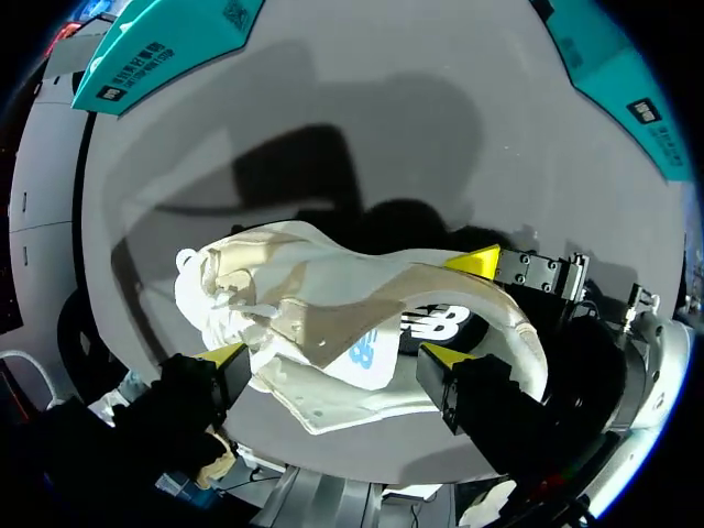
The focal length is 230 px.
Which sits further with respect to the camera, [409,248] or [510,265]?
[409,248]

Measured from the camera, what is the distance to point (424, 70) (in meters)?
0.146

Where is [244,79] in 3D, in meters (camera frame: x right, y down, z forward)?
(-0.109, -0.201, 0.178)

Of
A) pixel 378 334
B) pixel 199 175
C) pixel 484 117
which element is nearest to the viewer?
pixel 378 334

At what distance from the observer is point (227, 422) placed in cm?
28.8

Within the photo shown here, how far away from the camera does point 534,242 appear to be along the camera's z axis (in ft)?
0.514

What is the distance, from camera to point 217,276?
149mm

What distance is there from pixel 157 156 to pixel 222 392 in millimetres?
328

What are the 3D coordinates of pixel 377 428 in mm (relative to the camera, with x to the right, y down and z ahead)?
(40, 197, 226)

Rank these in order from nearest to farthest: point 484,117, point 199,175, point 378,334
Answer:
point 378,334 < point 484,117 < point 199,175

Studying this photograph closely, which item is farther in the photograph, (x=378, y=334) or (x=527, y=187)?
(x=527, y=187)

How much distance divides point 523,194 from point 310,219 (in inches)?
7.47

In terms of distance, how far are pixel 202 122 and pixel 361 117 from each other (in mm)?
186

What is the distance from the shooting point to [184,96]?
195 mm

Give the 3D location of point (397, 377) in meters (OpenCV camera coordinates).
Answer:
(0.035, 0.074, 0.136)

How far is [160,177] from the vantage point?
224mm

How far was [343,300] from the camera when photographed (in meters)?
0.107

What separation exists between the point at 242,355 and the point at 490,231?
0.194 m

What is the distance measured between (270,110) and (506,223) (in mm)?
239

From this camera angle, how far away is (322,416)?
102 millimetres

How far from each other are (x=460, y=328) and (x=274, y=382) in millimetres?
129

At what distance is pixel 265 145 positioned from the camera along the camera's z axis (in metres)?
0.190

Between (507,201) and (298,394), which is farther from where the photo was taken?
(507,201)
